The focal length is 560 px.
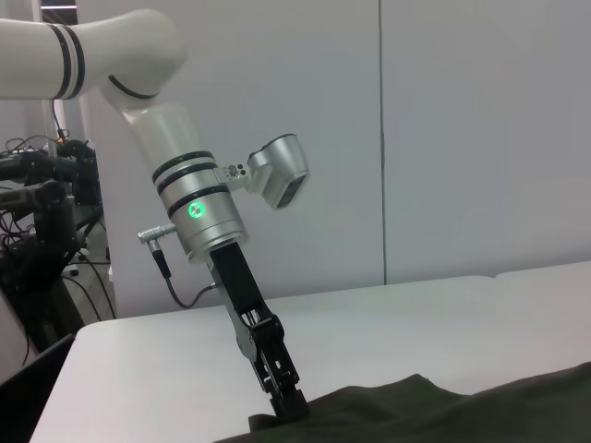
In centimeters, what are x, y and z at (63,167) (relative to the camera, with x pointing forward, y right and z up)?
(141.5, -59.6, 14.2)

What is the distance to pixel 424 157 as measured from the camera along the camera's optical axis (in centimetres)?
81.9

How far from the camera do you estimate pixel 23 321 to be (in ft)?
5.265

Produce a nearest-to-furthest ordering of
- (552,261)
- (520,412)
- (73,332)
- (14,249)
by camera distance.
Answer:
(520,412), (552,261), (14,249), (73,332)

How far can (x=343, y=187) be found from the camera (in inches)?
31.85

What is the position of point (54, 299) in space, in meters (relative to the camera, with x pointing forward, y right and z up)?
(1.619, -0.708, -0.217)

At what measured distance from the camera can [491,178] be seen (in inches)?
33.41

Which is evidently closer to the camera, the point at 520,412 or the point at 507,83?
the point at 520,412

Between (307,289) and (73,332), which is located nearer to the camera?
(307,289)

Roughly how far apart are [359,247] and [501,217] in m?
0.229

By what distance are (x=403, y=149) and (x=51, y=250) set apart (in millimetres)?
1004

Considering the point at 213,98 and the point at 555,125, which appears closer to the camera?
the point at 213,98

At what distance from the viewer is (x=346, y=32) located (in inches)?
29.66

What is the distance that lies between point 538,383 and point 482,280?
0.321 m

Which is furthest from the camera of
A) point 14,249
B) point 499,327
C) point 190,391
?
point 14,249

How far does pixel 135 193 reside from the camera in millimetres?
768

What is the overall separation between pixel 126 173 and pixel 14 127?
69.26 inches

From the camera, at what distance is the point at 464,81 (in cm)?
80.2

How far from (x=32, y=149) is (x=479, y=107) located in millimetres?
1104

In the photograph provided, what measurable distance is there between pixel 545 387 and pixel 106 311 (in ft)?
5.204

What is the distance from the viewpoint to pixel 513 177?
855 mm

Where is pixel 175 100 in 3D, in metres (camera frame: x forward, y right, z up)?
(0.740, -0.165, 0.163)

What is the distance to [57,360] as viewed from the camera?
0.690m
